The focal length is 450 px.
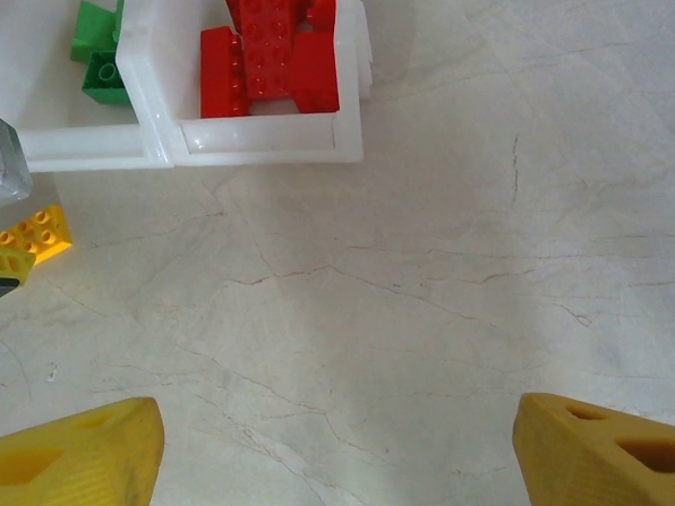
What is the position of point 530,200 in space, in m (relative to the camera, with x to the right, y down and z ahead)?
(0.111, -0.030, 0.258)

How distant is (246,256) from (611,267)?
0.212 metres

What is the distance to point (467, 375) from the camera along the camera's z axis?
24.6 cm

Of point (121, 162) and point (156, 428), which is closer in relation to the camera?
point (156, 428)

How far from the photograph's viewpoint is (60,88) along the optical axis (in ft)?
1.068

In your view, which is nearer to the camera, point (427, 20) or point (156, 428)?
point (156, 428)

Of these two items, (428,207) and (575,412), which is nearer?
(575,412)

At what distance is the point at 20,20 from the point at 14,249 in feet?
0.505

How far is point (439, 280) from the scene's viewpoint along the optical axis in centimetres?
25.9

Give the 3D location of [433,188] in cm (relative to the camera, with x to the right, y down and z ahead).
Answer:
(5.8, -3.9, 27.0)

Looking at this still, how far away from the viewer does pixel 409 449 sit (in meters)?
0.244

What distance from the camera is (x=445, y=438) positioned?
24.2 cm

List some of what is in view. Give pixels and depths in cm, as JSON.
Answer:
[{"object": "counter", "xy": [426, 297], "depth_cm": 25.9}, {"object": "containers", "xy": [257, 151], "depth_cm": 25.6}]

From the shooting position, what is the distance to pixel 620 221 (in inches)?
9.68

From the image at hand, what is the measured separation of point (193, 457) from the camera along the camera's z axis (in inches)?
10.51

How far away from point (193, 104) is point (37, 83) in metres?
0.128

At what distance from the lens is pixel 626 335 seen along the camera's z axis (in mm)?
234
